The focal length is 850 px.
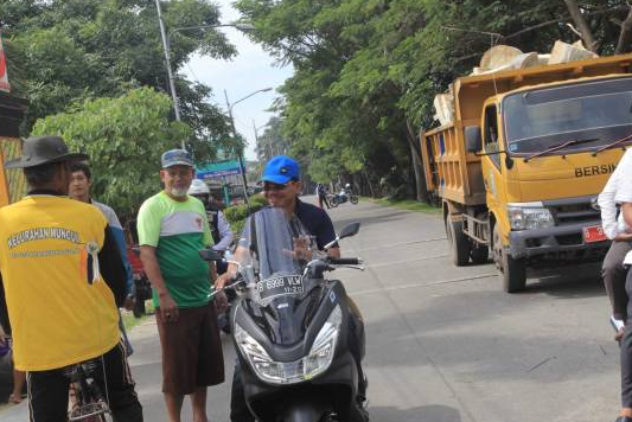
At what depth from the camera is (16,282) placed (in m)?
3.68

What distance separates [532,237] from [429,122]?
16.2 meters

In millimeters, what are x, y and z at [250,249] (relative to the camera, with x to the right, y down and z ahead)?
(-345, 204, 4482)

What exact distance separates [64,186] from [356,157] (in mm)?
42535

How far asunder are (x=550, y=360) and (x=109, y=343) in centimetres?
376

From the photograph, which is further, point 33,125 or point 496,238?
point 33,125

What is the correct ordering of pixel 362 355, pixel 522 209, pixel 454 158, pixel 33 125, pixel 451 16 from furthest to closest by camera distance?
pixel 33 125
pixel 451 16
pixel 454 158
pixel 522 209
pixel 362 355

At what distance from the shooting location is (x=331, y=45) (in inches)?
1448

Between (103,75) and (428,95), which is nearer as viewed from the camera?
(428,95)

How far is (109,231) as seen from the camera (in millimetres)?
4055

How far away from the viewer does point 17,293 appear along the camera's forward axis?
3.69 meters

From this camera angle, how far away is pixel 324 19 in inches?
1315

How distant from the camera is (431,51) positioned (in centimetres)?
2018

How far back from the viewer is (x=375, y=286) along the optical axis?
1230 cm

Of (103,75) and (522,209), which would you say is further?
(103,75)

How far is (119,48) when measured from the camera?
33756mm

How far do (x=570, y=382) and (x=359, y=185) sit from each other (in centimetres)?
7225

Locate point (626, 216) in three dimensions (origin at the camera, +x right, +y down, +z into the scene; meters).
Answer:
(1.64, 0.03, 4.55)

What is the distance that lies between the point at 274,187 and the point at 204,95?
108 ft

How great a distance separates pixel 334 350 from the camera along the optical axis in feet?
12.9

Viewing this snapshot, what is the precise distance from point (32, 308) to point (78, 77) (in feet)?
90.9

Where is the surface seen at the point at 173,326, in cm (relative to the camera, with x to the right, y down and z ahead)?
(-90, 73, 532)

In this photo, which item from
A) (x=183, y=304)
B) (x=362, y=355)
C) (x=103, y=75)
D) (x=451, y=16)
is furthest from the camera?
(x=103, y=75)
